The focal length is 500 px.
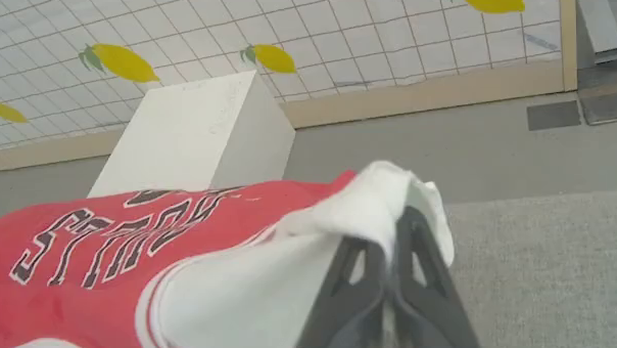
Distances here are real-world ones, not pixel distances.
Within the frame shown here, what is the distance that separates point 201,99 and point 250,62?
96mm

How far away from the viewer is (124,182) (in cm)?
75.9

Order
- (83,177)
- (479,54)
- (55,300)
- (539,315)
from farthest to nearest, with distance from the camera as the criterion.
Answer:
(83,177)
(479,54)
(55,300)
(539,315)

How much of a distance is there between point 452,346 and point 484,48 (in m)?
0.678

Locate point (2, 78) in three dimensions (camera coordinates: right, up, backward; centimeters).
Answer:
(-53.4, 16.9, -95.2)

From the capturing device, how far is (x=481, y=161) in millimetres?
690

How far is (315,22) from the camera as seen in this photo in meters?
0.711

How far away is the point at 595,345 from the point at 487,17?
0.552 meters

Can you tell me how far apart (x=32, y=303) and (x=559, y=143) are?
2.039 ft

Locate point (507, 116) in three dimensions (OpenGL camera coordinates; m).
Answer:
(0.296, 0.086, -0.719)

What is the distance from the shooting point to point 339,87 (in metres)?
0.796

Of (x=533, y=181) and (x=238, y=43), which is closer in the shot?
(x=533, y=181)

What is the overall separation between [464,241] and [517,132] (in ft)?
1.703

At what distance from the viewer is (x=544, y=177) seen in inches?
24.62

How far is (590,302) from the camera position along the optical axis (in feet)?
0.614

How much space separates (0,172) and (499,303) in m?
1.279

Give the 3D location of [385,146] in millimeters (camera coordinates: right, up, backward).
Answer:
(124, 43, -786)

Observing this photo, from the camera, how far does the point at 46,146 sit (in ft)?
3.602

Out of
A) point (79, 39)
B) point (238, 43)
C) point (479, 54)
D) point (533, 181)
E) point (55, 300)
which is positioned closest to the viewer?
point (55, 300)

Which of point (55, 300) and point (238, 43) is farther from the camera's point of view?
point (238, 43)

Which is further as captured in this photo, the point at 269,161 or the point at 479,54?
the point at 269,161

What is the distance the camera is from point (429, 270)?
8.5 cm

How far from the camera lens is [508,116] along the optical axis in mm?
718
